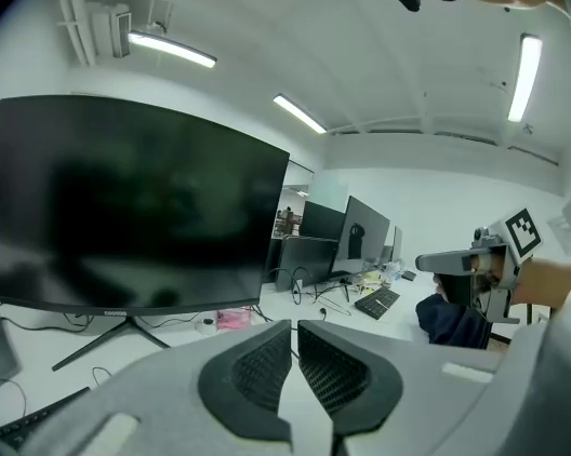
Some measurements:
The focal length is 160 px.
Relative to the camera, point (x=368, y=112) sits at a depth of two hundred eighty-nine centimetres.
Point (x=164, y=198) lies at roughly twenty-three centimetres from the camera.
Comparing how far point (x=396, y=158) and point (x=328, y=134) are from the camera, the farther is point (x=328, y=134).
Along the camera's viewing axis, point (x=278, y=224) is three hundred eighty-two centimetres out.
Between point (x=249, y=334) and point (x=239, y=117), the one closer to the camera is point (x=249, y=334).
Measured in 3D, the distance from point (x=278, y=224) to point (x=164, y=198) is three hundred fifty-nine centimetres.
